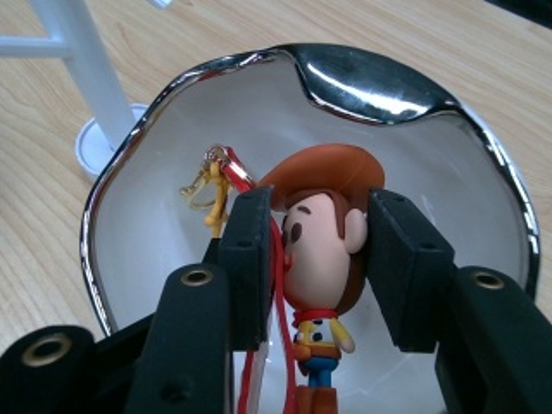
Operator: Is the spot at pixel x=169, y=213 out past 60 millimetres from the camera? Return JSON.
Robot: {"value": true}
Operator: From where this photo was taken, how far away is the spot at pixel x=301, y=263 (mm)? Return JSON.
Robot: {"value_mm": 93}
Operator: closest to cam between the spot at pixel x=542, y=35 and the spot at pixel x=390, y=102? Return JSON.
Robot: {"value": "spot at pixel x=390, y=102"}
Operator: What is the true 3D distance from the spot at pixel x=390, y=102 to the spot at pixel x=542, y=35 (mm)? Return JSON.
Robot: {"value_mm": 292}
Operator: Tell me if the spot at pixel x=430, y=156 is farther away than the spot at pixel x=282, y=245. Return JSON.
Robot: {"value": true}
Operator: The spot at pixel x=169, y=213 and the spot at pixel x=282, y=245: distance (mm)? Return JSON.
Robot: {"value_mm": 63}
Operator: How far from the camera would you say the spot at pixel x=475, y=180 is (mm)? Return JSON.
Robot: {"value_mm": 108}
